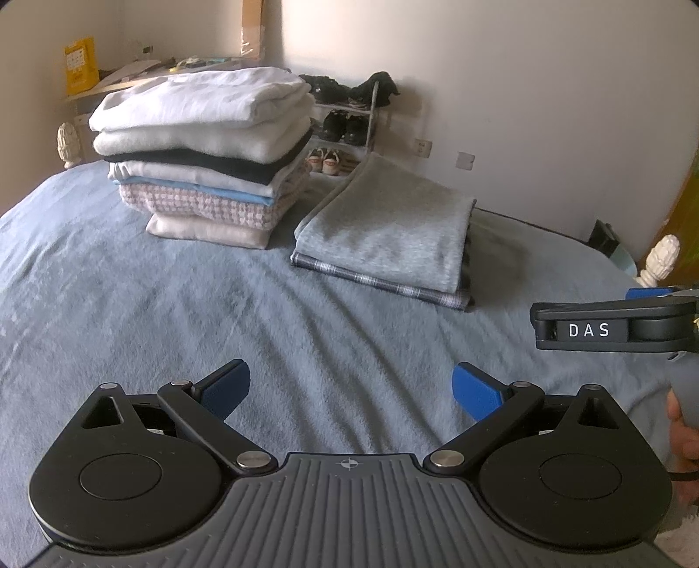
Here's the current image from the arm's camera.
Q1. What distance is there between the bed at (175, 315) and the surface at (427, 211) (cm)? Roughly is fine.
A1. 37 centimetres

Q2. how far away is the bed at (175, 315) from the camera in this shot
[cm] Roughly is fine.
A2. 37 centimetres

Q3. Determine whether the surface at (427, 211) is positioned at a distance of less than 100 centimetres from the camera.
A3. yes

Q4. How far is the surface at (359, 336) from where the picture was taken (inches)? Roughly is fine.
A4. 15 inches

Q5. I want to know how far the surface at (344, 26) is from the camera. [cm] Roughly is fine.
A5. 110 centimetres

